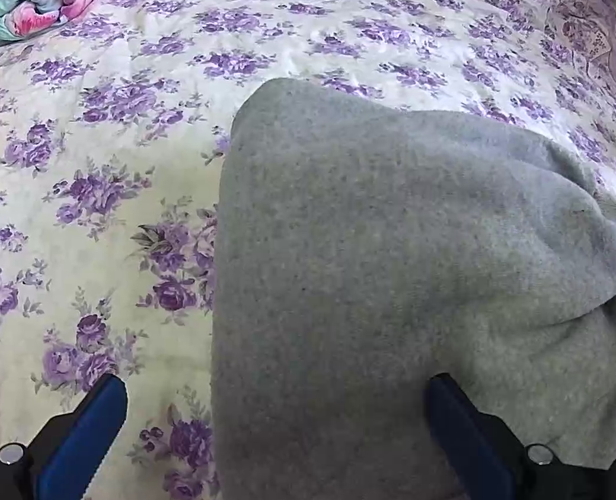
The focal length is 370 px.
### i need the depth for point column 515, row 379
Measure in m. Roughly is fine. Leave out the unit.
0.10

### Is it point column 165, row 429 or point column 373, row 375 that's closer to the camera?
point column 373, row 375

### Point column 554, row 367 is how far from the camera in m? Roughly is fine. Leave out the unit.
0.10

